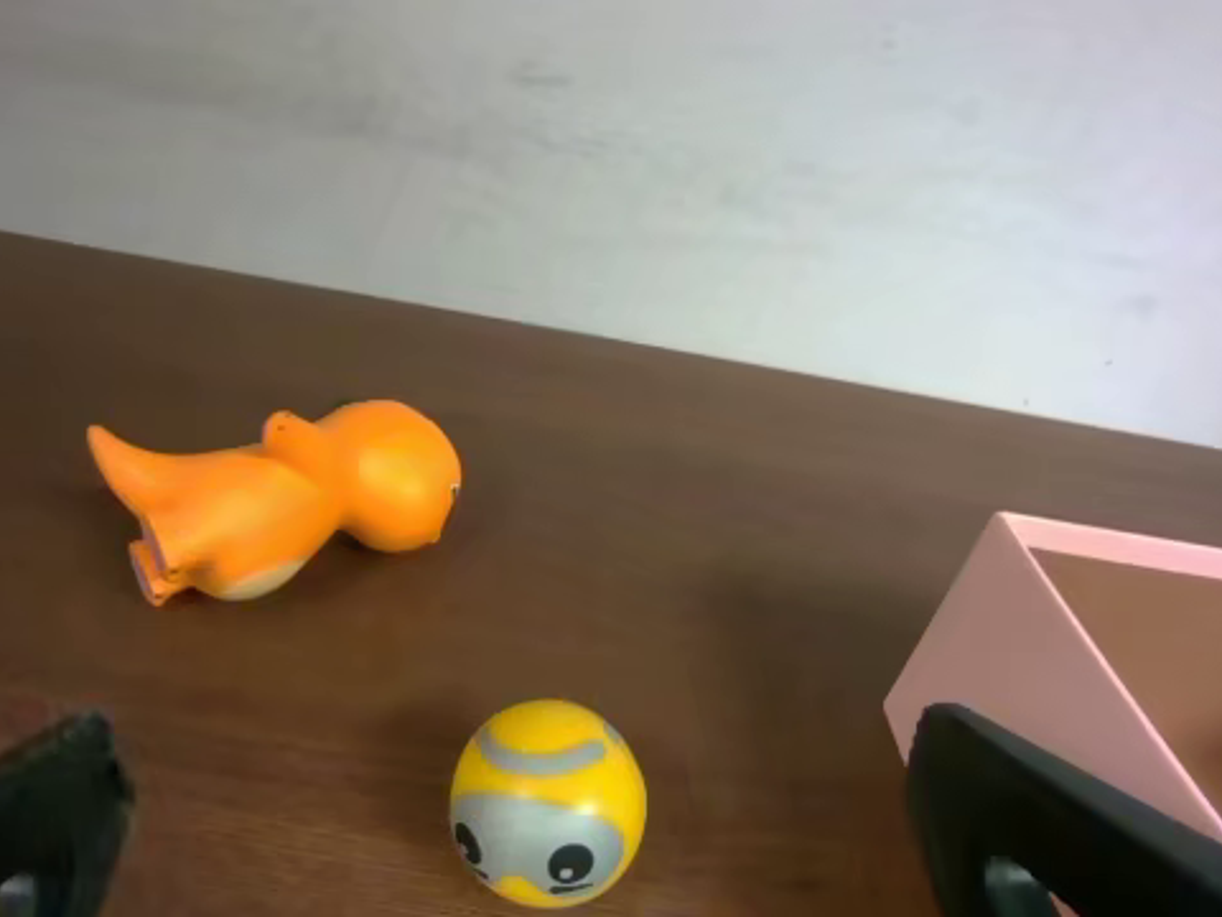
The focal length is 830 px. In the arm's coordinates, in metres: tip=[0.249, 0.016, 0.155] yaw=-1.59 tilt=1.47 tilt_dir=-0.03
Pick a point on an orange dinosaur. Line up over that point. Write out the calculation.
Orange dinosaur: at (281, 500)
Spot straight below the gripper: below the picture
Offset right in the picture ≈ -0.077 m
Offset up in the picture ≈ 0.198 m
Picture right, in the arm's axes = (cos(yaw), sin(yaw)) = (cos(-1.59), sin(-1.59)) = (-0.019, -1.000)
Picture up, in the arm's axes = (-sin(yaw), cos(yaw)) = (1.000, -0.019)
Move = offset right × picture right + offset up × picture up = -0.077 × (-0.019, -1.000) + 0.198 × (1.000, -0.019) = (0.199, 0.073) m
Goal = tip + move = (0.249, 0.016) + (0.199, 0.073) = (0.448, 0.089) m
Length of the move = √(0.199² + 0.073²) = 0.212 m
Already lined up (within 0.02 m)? 0.212 ≥ 0.02, so no
